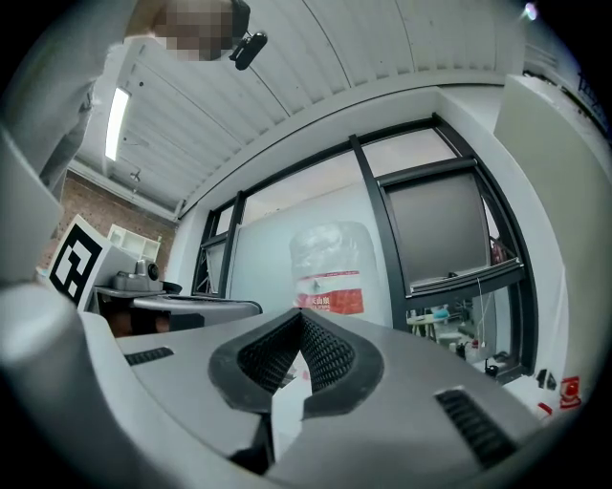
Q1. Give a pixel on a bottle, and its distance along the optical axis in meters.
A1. column 329, row 267, 0.3 m

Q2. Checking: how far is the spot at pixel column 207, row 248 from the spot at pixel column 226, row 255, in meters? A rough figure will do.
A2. 0.9

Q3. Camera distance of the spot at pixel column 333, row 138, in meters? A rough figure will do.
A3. 1.3

